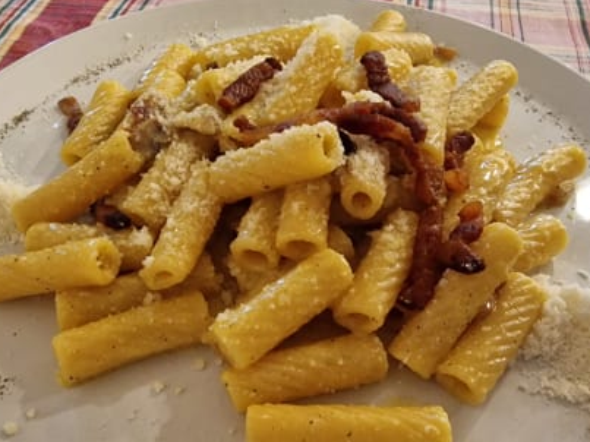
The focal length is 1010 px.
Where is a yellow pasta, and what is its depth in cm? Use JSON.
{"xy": [293, 231], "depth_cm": 30.1}
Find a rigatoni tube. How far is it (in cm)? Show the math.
Position in the image: (350, 433)
Edge pixels: (246, 429), (451, 438)
Span in pixels = sqrt((451 - 246)^2 + (438 - 429)^2) = 205 px
True span ≈ 5.5 cm
Depth = focal length * true span / span in pixels = 1010 * 5.5 / 205 = 27.1 cm
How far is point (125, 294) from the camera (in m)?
0.311
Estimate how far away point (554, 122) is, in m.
0.379
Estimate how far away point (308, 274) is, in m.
0.294
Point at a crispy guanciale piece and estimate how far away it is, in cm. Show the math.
Position in the image: (248, 84)
Edge pixels: (220, 107), (277, 59)
Span in pixels = sqrt((277 - 220)^2 + (107 - 59)^2) = 75 px
True span ≈ 2.5 cm
Depth = focal length * true span / span in pixels = 1010 * 2.5 / 75 = 33.7 cm
